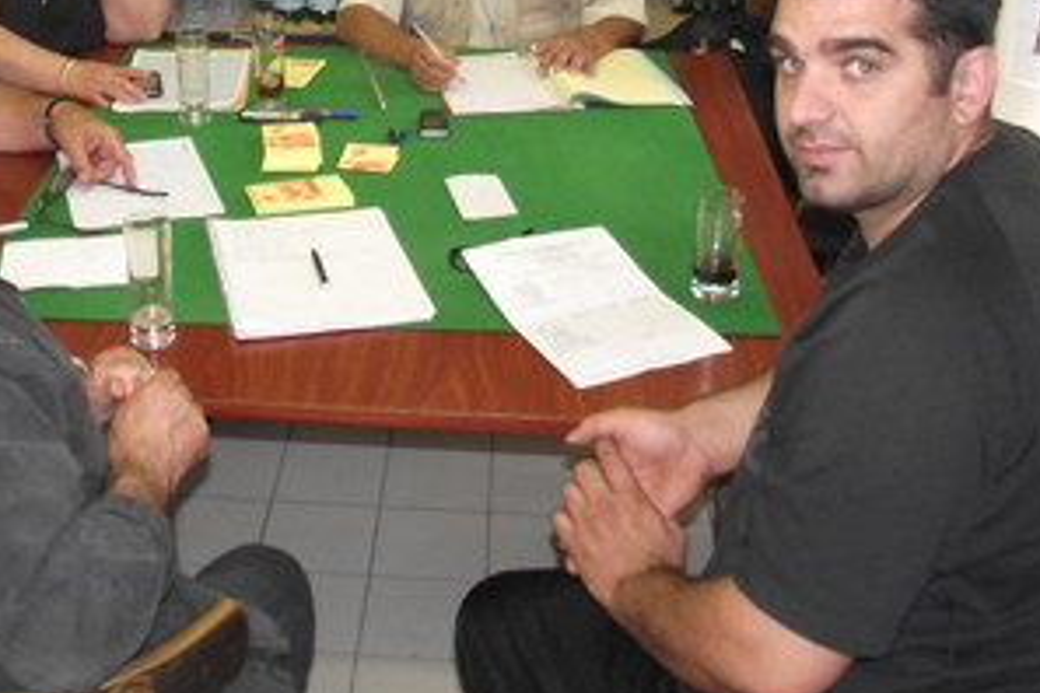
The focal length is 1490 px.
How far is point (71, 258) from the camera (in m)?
2.117
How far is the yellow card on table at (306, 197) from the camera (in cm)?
232.6
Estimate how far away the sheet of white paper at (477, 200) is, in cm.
231.8
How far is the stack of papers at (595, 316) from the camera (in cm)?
198.2
